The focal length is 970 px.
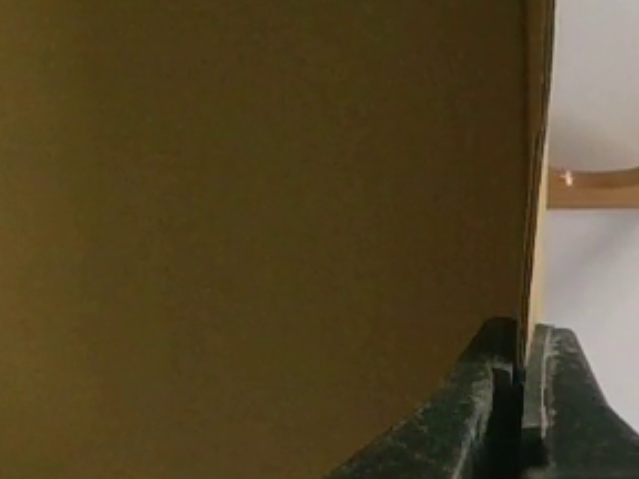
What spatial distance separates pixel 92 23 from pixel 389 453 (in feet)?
0.466

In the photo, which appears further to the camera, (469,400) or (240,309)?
(240,309)

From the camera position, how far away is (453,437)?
3.70 inches

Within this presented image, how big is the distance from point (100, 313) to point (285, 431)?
0.044 meters

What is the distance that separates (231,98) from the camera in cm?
20.4

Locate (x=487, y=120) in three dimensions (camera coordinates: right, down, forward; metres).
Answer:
(0.033, -0.024, 0.189)

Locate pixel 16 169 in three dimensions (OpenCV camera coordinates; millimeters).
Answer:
(-59, -14, 216)

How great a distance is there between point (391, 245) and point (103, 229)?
5.9 centimetres

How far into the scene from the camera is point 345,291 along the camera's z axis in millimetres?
200

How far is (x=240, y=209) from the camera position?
0.673 ft

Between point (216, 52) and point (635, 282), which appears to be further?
point (635, 282)

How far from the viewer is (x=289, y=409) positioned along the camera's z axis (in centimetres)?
20.6

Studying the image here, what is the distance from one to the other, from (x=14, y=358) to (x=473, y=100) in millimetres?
108

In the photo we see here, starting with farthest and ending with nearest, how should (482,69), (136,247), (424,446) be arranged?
(136,247)
(482,69)
(424,446)

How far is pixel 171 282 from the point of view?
0.210m

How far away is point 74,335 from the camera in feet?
0.706

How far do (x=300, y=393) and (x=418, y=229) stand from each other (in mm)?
42

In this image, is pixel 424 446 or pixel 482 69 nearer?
pixel 424 446

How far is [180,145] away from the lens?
0.207 meters

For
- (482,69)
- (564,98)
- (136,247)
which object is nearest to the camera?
(482,69)

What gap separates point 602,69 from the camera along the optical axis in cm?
53.9

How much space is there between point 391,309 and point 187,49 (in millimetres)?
66

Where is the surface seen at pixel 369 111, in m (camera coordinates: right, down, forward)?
(0.010, -0.026, 0.196)
